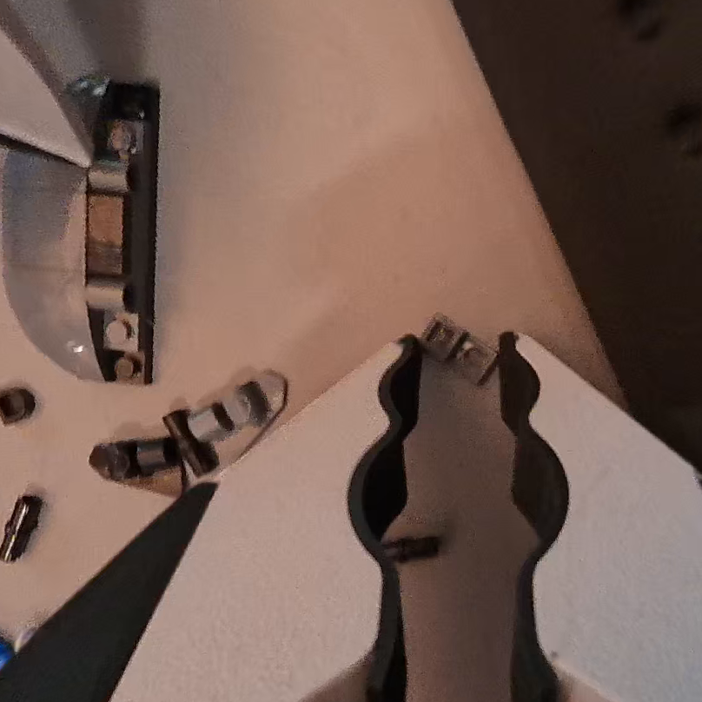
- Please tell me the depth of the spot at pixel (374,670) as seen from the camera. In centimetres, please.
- ~6.8 centimetres.
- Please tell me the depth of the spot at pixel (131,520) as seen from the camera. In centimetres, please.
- ~17.6 centimetres.
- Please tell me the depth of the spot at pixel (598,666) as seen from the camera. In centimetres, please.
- ~6.4 centimetres.
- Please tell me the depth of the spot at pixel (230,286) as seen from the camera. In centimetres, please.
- ~16.6 centimetres.
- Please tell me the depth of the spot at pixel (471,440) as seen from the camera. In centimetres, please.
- ~15.4 centimetres.
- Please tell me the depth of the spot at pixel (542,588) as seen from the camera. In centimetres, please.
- ~7.3 centimetres.
